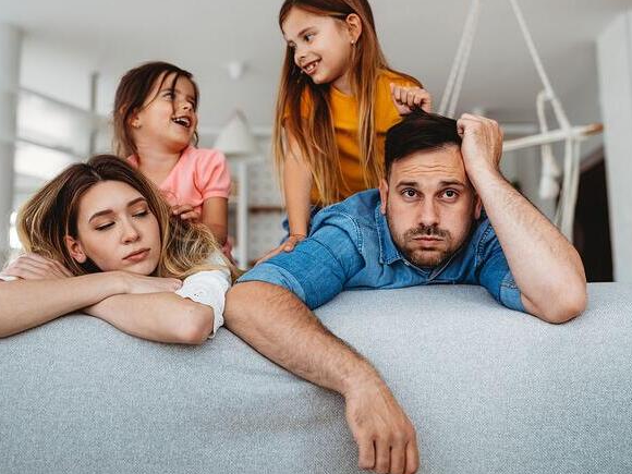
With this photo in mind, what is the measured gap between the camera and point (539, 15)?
375 cm

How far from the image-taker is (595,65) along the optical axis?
14.8 ft

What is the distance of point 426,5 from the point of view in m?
3.58

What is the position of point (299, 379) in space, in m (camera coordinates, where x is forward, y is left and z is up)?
(1.10, 0.03, -0.23)

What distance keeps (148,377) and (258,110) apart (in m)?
4.29

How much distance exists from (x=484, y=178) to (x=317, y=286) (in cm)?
36

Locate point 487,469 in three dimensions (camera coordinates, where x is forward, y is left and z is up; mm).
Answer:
(1088, -267, -361)

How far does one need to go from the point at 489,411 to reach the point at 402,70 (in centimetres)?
358

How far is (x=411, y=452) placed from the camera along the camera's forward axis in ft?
3.20

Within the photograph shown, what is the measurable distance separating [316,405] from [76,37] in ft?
11.0

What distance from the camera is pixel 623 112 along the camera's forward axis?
12.5ft

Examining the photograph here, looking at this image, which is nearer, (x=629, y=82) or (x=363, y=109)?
(x=363, y=109)

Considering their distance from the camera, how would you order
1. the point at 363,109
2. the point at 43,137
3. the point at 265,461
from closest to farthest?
1. the point at 265,461
2. the point at 363,109
3. the point at 43,137

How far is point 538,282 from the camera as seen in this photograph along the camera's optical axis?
1.14 meters

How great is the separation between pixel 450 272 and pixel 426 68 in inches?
128

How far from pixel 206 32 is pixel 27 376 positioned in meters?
3.08

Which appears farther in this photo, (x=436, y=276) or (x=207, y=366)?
(x=436, y=276)

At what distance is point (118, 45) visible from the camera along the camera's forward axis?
392 cm

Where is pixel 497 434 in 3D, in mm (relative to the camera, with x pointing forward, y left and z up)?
(1096, -284, -309)

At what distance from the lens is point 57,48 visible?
12.9 feet

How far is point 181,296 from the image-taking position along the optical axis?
113 centimetres

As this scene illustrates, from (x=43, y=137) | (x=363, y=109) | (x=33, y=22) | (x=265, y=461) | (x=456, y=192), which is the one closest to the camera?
(x=265, y=461)

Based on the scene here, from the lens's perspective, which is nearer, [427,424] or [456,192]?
[427,424]
